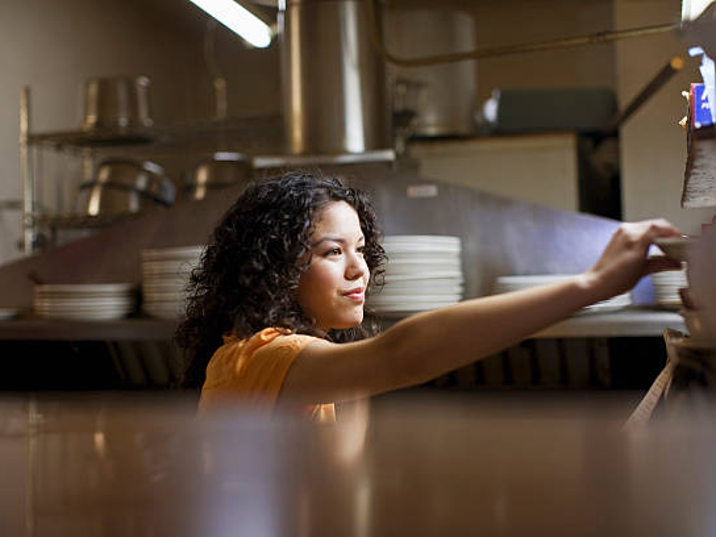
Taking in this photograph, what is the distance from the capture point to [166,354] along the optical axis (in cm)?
219

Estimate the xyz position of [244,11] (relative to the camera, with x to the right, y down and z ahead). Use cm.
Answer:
(-29, -65, 210)

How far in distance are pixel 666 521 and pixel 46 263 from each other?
8.23 feet

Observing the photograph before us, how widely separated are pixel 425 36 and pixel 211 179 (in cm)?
134

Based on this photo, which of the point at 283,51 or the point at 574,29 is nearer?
the point at 283,51

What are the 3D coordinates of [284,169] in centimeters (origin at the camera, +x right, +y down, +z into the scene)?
(-20, -27, 227)

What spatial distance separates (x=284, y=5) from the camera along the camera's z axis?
2.66m

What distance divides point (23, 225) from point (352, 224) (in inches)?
132

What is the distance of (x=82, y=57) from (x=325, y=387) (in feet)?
15.0

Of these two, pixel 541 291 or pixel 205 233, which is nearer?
pixel 541 291

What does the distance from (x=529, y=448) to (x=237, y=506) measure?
119 mm

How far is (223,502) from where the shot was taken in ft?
0.99

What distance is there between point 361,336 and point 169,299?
828 mm

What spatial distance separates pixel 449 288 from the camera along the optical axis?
77.7 inches

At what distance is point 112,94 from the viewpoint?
3.56 m

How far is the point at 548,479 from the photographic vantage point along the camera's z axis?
11.9 inches

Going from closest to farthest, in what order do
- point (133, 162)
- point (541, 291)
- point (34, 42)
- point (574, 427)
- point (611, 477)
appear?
point (611, 477) < point (574, 427) < point (541, 291) < point (133, 162) < point (34, 42)

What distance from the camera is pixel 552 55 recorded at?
17.6 feet

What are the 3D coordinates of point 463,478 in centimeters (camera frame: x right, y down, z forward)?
(4, 8, 31)

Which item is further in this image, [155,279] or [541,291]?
[155,279]

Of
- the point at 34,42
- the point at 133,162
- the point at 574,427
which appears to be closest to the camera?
the point at 574,427

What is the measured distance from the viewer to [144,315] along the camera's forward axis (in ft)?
7.50

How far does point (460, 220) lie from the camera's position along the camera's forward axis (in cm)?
221
